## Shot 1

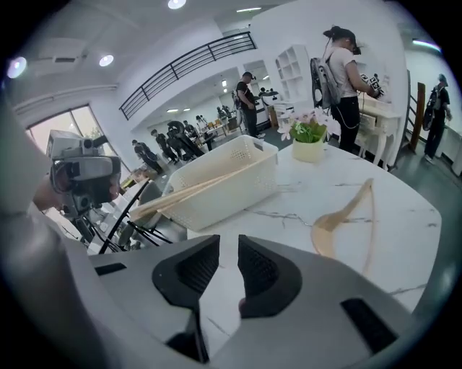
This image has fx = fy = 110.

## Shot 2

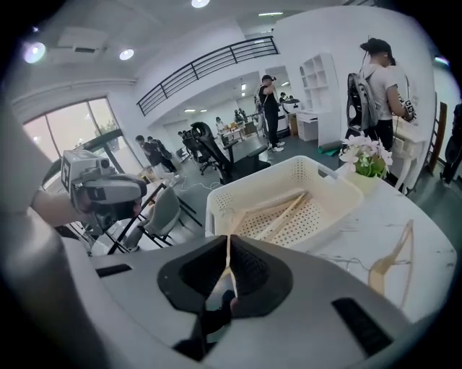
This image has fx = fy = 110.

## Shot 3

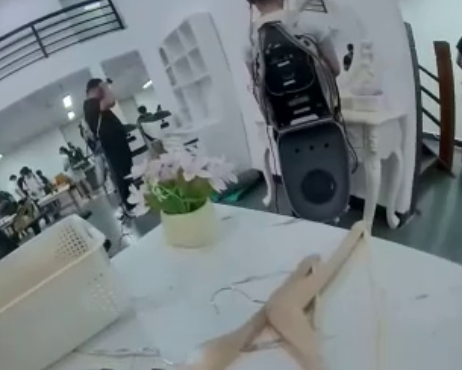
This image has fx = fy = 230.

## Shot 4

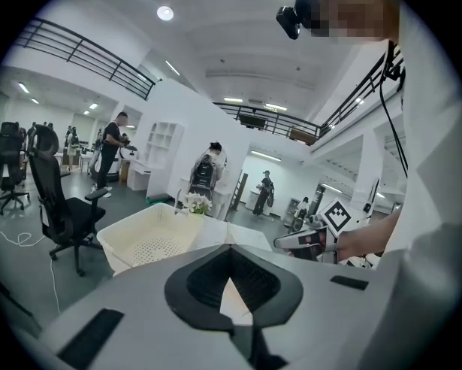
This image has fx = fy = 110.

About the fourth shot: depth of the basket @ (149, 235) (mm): 442
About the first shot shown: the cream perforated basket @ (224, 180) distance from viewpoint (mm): 245
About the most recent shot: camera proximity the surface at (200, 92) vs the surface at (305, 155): surface at (305, 155)
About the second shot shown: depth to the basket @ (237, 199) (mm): 400
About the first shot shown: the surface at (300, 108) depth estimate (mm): 1713
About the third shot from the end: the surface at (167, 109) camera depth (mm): 3668
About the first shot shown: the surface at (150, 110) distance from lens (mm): 3402
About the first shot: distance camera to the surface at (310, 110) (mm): 287
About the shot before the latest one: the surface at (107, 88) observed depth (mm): 2390
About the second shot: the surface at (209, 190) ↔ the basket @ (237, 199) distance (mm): 1782
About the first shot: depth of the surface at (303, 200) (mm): 277
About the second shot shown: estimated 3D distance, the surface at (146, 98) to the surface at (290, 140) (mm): 5880
